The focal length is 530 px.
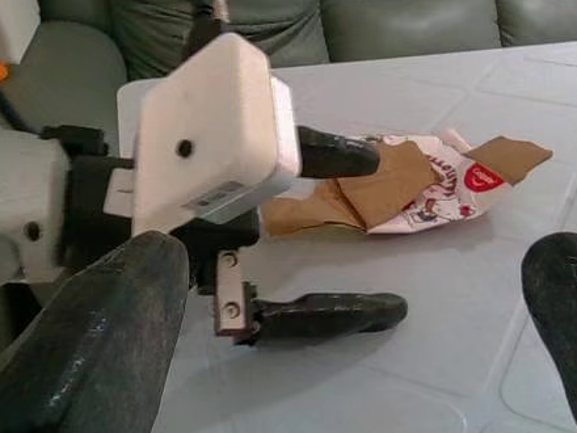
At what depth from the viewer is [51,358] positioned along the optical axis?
0.062 metres

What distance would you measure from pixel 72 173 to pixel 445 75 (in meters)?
0.391

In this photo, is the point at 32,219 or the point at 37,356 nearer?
the point at 37,356

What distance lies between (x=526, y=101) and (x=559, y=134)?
0.220 feet

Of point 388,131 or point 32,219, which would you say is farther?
point 388,131

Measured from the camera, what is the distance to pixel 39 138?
0.695 feet

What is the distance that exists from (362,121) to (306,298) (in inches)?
8.50

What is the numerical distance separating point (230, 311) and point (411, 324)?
0.261 feet

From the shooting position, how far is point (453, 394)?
20.1cm

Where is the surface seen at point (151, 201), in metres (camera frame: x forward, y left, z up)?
(0.185, 0.047, 0.005)

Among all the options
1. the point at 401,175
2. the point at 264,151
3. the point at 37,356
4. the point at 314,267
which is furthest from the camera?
the point at 401,175

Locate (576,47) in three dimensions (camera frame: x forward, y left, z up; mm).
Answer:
(577, -321, 188)

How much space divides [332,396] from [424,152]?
212mm

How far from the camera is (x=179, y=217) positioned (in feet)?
0.593

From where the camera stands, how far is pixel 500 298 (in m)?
0.244

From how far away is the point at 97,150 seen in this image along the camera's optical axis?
0.225m

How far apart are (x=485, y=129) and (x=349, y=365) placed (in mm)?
258

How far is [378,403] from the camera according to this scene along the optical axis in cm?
19.9

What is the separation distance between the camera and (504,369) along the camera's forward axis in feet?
0.691

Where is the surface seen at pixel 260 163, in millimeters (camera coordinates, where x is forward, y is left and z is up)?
(155, 8, 15)

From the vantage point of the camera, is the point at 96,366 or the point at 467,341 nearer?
the point at 96,366

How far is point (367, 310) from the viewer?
0.227 meters

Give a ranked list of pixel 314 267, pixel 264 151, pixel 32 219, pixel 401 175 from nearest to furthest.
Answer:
1. pixel 264 151
2. pixel 32 219
3. pixel 314 267
4. pixel 401 175
